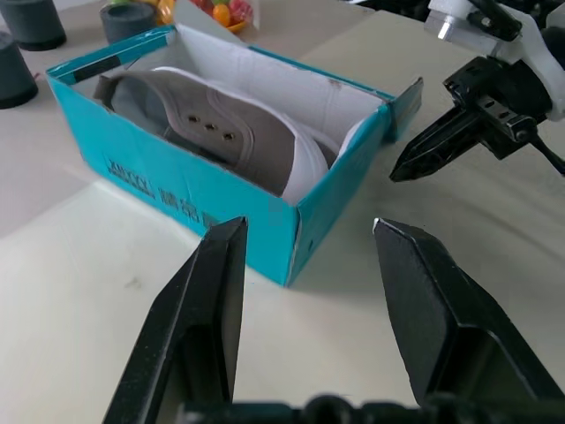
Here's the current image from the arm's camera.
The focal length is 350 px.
Is it the surface at (x=505, y=46) or the surface at (x=508, y=253) that's closer to the camera?
Answer: The nearer one is the surface at (x=505, y=46).
Does the surface at (x=13, y=97) appear deeper in the image than the shoe at pixel (x=221, y=124)?
Answer: yes
Which has more distance from the camera: the surface at (x=329, y=124) or the surface at (x=247, y=127)?
Answer: It would be the surface at (x=329, y=124).
